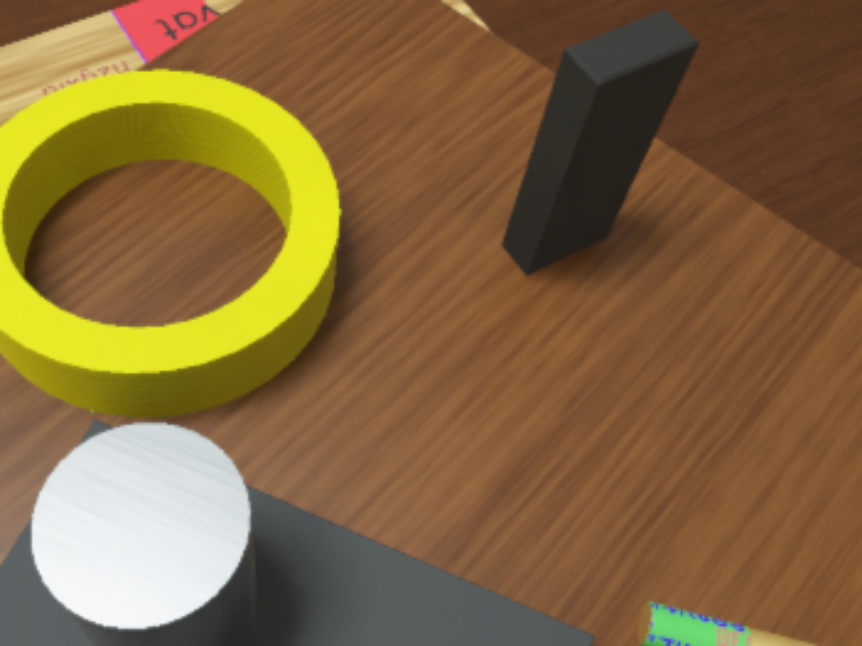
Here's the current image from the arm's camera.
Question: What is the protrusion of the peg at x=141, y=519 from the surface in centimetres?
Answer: 5 cm

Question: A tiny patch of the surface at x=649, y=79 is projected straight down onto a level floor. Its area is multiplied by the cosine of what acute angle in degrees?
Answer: 90 degrees

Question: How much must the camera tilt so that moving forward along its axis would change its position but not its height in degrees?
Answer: 57 degrees

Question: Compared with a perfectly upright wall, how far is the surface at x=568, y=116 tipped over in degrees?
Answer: 0 degrees

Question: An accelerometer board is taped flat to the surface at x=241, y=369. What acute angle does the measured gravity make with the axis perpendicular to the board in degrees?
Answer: 90 degrees

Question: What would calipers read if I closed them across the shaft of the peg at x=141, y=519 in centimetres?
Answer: 4 cm

